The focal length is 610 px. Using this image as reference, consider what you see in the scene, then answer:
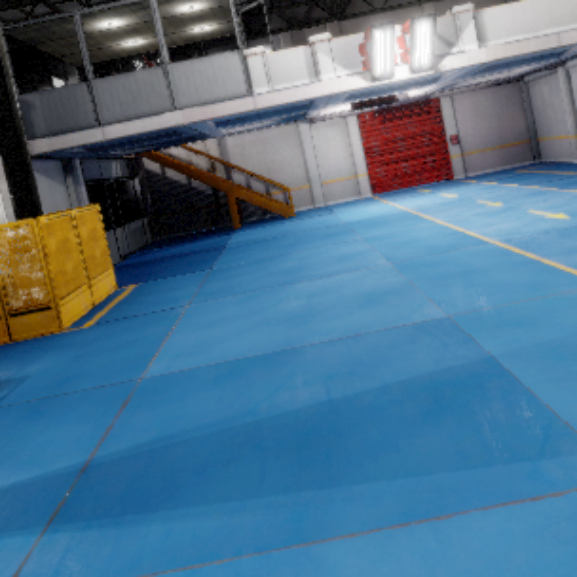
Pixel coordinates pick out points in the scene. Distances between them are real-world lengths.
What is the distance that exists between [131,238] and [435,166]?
13.8 meters

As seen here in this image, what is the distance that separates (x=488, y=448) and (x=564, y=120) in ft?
75.3

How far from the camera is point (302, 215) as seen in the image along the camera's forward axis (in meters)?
25.2

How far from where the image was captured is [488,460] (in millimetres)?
4526

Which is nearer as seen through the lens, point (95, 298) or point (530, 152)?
point (95, 298)

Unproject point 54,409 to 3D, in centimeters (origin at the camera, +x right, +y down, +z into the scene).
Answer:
(-281, 138, 755)

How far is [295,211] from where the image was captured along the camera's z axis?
2754 centimetres

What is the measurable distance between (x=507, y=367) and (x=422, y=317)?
213cm

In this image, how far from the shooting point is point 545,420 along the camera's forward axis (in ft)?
16.1

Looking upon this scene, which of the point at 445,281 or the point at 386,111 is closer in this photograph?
the point at 445,281

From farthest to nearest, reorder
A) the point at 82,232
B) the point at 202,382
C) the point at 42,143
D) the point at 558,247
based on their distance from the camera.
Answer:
1. the point at 42,143
2. the point at 82,232
3. the point at 558,247
4. the point at 202,382

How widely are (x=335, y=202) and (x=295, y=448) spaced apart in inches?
902

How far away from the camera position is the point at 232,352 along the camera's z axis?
8.31 m

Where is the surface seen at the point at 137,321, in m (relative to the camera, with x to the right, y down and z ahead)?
(-2.79, 0.54, 11.39)

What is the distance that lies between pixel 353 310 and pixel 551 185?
1230cm

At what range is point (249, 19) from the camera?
25.7m

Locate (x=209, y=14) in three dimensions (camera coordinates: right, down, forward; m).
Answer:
(-2.37, -8.24, 17.13)

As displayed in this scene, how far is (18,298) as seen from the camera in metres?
11.8

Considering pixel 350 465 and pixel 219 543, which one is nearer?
pixel 219 543

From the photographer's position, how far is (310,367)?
712 centimetres

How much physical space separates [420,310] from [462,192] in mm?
14236

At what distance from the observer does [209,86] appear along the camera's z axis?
49.4ft

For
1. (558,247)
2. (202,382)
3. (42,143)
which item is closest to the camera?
(202,382)
